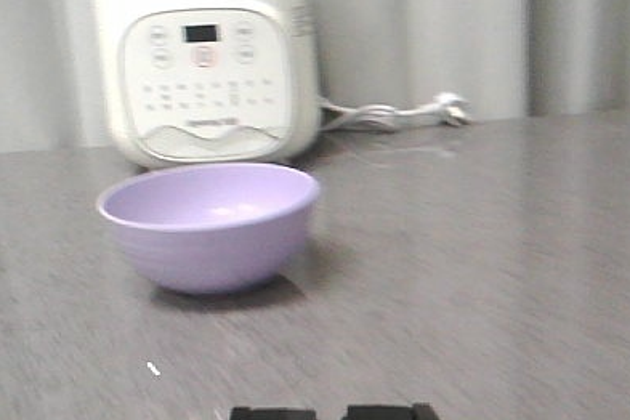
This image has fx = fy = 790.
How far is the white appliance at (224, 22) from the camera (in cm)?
70.9
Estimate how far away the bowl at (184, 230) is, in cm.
45.6
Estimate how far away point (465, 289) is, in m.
0.476
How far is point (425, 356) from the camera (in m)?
0.400
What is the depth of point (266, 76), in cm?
70.3
